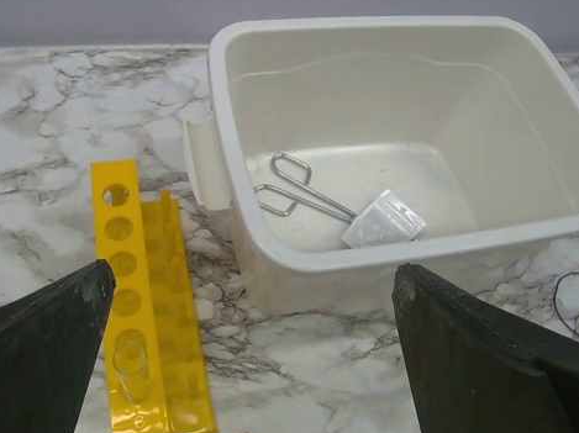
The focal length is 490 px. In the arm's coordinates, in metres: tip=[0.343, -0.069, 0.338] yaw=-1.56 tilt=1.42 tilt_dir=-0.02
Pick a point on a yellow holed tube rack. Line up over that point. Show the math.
Yellow holed tube rack: at (157, 383)
Where the gripper would land: (203, 422)
Offset right in the picture: about -0.038 m
Offset up in the picture: about 0.014 m
Picture right, in the arm's axes = (cos(yaw), sin(yaw)) = (cos(-1.56), sin(-1.56)) = (0.011, -1.000)
Picture up, in the arm's axes = (-sin(yaw), cos(yaw)) = (1.000, 0.011)
Move = offset right * picture right + offset up * picture up = -0.038 * (0.011, -1.000) + 0.014 * (1.000, 0.011) = (0.014, 0.038) m
Target = tip + move = (0.343, -0.069) + (0.014, 0.038) = (0.357, -0.031) m
Length of the move = sqrt(0.014^2 + 0.038^2) = 0.040 m
Lined up already (within 0.02 m)? 0.040 >= 0.02, so no
